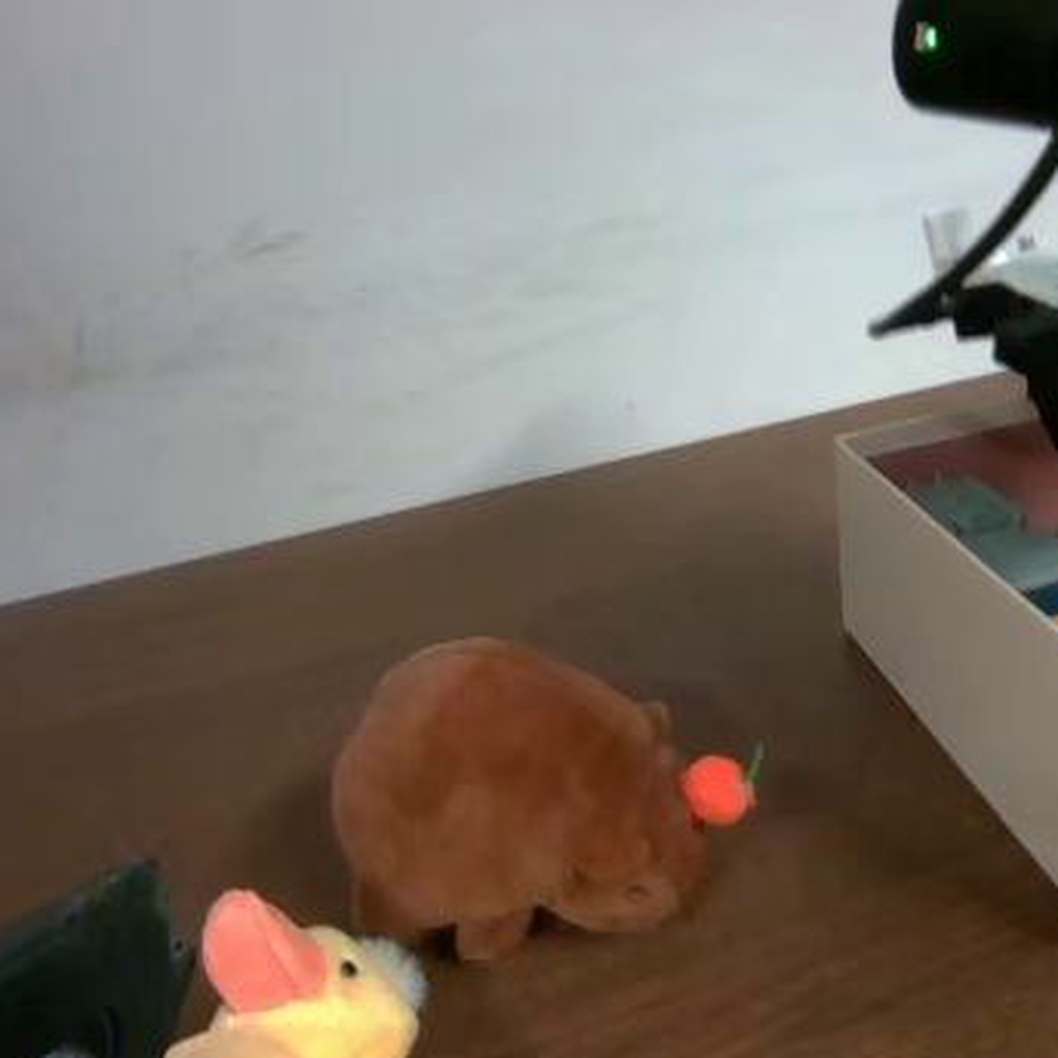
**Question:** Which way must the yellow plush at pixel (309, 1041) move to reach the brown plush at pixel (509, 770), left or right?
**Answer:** Right.

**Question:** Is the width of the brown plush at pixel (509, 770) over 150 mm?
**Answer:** Nope.

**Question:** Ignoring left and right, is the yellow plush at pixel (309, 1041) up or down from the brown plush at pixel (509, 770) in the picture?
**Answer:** Down.

